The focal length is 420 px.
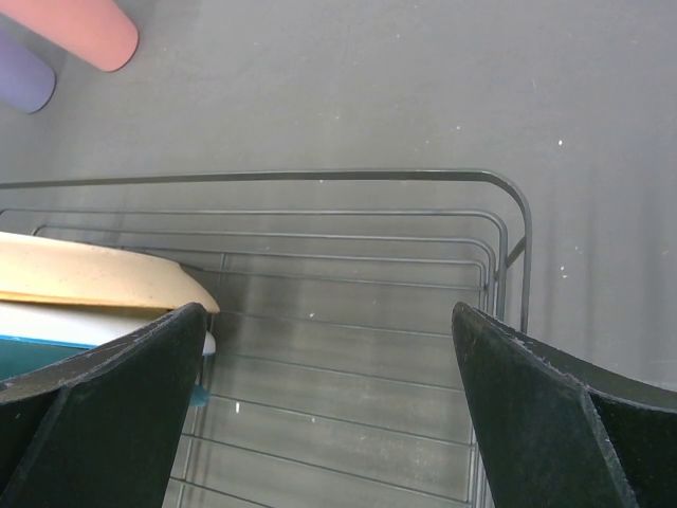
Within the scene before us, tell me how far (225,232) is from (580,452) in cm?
31.0

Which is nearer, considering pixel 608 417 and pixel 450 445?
pixel 608 417

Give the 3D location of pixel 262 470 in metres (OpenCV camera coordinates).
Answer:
(-0.053, 0.151, 0.291)

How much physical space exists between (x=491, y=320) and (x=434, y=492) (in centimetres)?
18.0

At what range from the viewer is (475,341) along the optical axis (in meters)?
0.13

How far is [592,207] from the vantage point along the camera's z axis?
0.834ft

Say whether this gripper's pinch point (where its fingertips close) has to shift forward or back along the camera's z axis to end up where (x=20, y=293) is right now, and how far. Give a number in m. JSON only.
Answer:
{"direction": "forward", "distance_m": 0.026}

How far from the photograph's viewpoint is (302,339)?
0.30 meters

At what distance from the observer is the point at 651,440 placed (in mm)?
57

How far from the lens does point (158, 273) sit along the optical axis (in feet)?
0.76

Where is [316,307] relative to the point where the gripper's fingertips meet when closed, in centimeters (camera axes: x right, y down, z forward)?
(-1.2, 1.6, 15.5)

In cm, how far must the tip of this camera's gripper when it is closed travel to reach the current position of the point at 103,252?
14.1

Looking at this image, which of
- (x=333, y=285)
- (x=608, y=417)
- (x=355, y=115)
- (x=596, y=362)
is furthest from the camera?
(x=355, y=115)

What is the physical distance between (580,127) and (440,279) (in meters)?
0.13

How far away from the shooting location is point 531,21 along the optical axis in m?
0.29

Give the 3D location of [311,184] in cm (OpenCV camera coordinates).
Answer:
(-2.1, -5.7, 32.7)

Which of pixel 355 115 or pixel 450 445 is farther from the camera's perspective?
pixel 355 115

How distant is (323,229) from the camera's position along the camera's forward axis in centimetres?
31.6

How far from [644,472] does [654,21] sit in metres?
0.32

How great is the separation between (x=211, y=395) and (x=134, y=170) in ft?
0.75

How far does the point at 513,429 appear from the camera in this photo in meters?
0.10

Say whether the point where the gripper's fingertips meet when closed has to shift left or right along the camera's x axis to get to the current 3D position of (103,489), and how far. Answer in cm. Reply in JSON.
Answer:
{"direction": "left", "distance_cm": 4.5}

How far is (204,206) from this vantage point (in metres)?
0.36

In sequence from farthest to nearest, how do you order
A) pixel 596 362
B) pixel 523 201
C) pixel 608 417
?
pixel 523 201 > pixel 596 362 > pixel 608 417

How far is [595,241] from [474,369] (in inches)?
6.84

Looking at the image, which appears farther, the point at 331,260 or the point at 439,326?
the point at 331,260

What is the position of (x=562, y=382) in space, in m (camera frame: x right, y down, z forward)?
(0.044, 0.024, 0.080)
